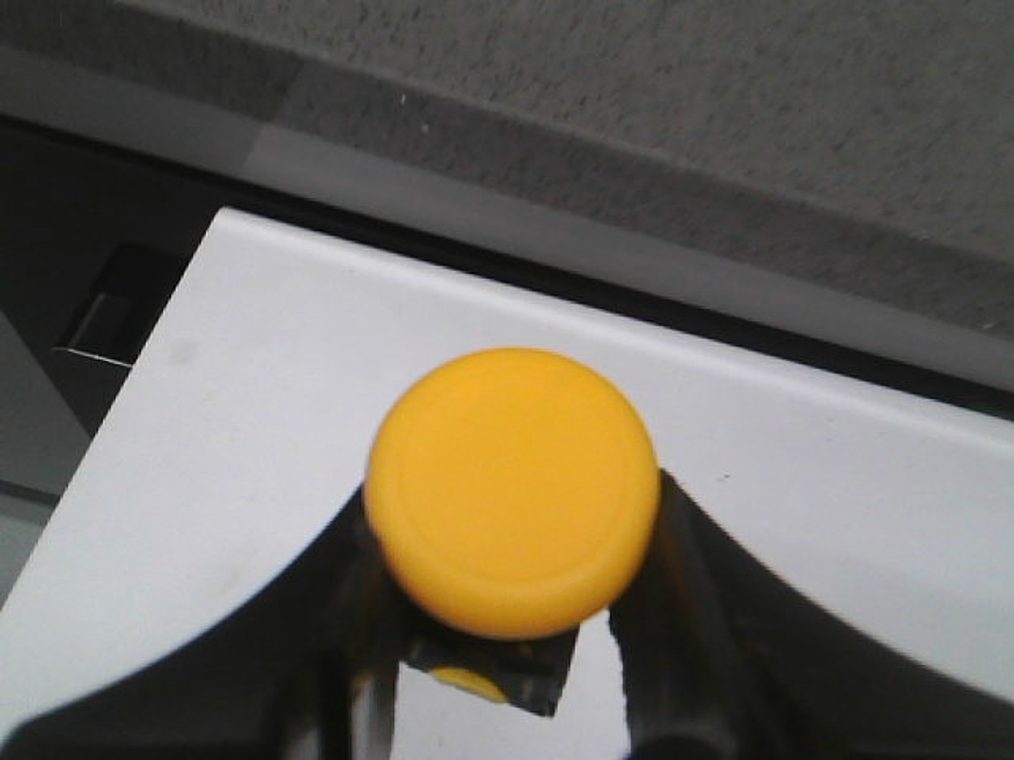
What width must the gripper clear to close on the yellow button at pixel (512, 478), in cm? 4 cm, roughly.
